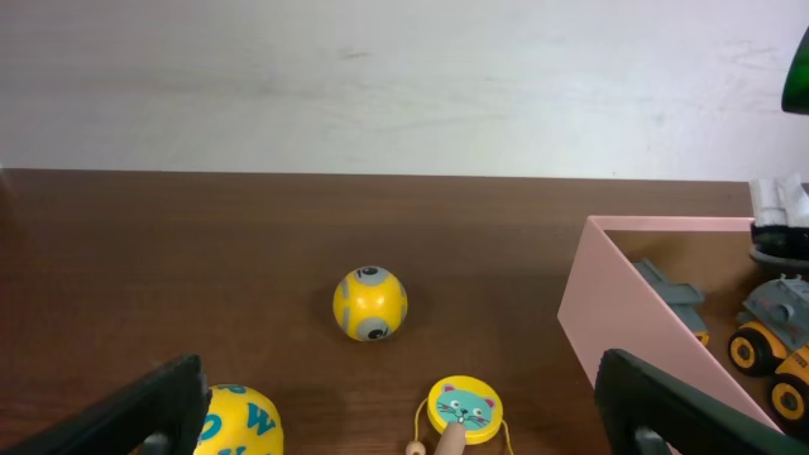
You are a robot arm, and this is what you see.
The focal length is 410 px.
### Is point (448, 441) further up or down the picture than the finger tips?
down

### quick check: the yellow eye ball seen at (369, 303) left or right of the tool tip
left

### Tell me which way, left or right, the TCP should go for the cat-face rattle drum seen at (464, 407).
right

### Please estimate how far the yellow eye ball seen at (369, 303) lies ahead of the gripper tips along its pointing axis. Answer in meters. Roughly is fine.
0.18

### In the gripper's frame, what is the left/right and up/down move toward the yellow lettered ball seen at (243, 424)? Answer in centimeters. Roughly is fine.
left by 8; down by 11

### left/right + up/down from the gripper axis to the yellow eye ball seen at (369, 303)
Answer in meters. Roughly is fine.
left by 0.03; down by 0.11

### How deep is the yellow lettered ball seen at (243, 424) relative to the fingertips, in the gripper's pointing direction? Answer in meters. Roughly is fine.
0.07

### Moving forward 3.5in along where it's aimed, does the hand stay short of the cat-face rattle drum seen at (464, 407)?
yes

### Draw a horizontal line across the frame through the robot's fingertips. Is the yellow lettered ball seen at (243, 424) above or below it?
below

